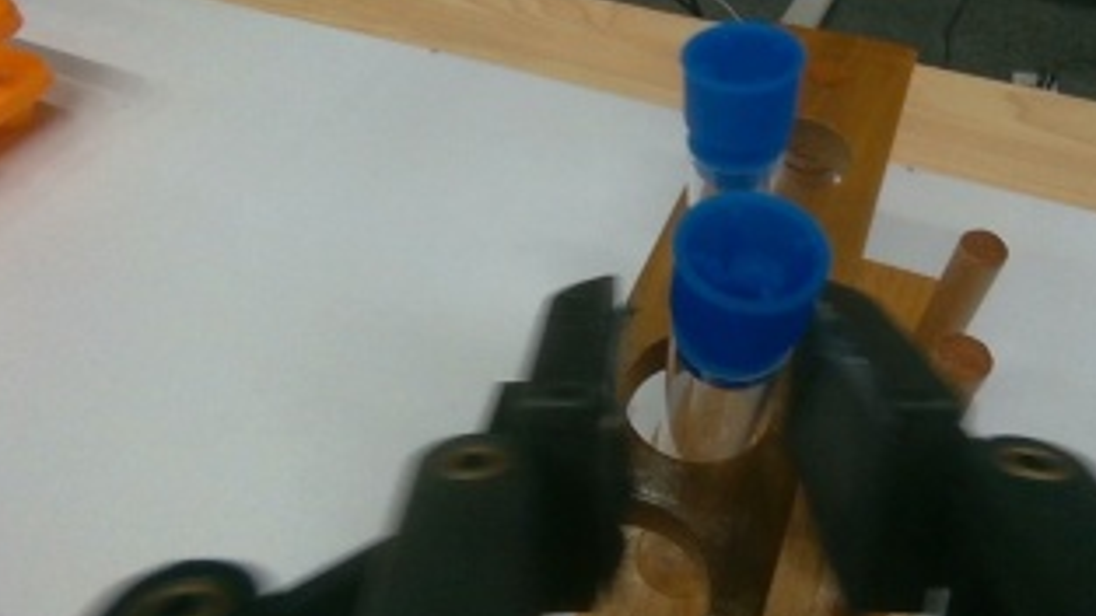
- How wide is the blue cap at pixel (751, 250), so I know how far to open the claw?
- about 1.3 centimeters
- Estimate the camera's range to the blue cap at pixel (751, 250).
- about 7.2 centimeters
- In the real world, how long is the blue cap at pixel (751, 250)?
- about 1.9 centimeters
